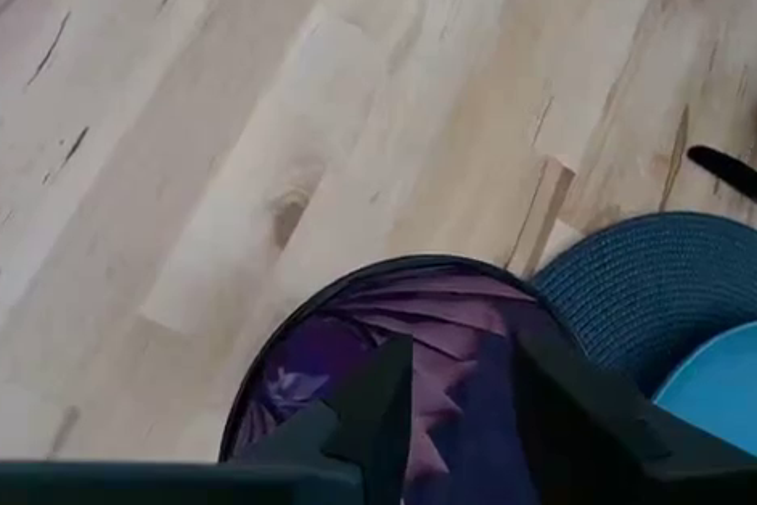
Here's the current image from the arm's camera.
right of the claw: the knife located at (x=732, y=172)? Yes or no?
yes
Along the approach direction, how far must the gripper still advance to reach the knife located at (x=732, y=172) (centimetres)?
27.0
